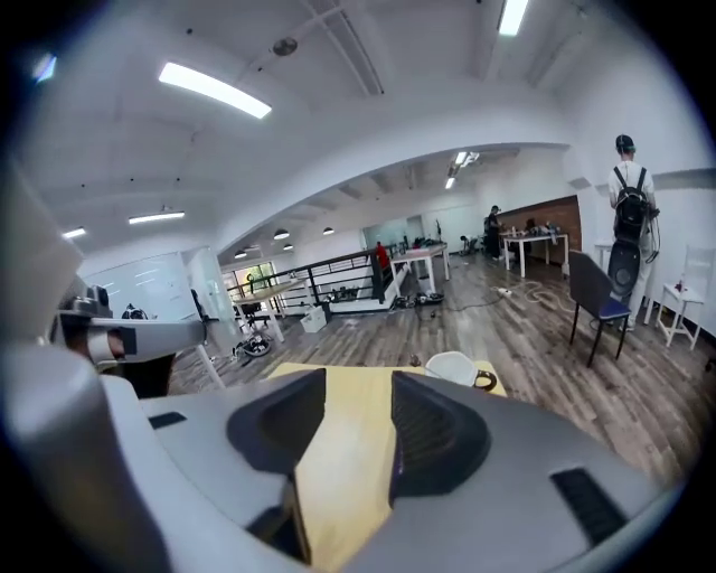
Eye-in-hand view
[request] Can you measure point (x=476, y=344) to point (x=369, y=174), in centimeters?
[reply] 265
[request] What is the distance between the camera and point (x=389, y=315), in centimeters?
[reply] 249
[request] Identify whichever of point (x=317, y=359) and point (x=469, y=354) lies farther from the camera.
[reply] point (x=317, y=359)
[request] Next, the distance between point (x=469, y=354) and point (x=317, y=359). (in centimeters)
[reply] 156
[request] So how far is point (x=345, y=320) from point (x=389, y=315), in centimeters?
[reply] 74
[request] What's the depth of point (x=369, y=174) in this frame, in centimeters?
[reply] 230
[request] Give me the range from the camera to point (x=345, y=320). (in centimeters)
[reply] 271
[request] Say the depth of point (x=476, y=344). (in centimeters)
[reply] 138
